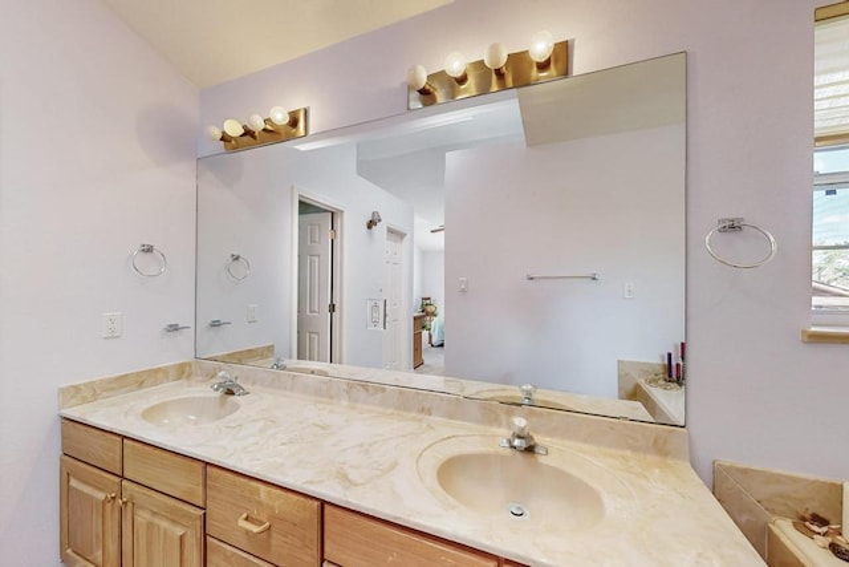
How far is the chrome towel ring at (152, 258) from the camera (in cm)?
169.0
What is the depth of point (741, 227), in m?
0.97
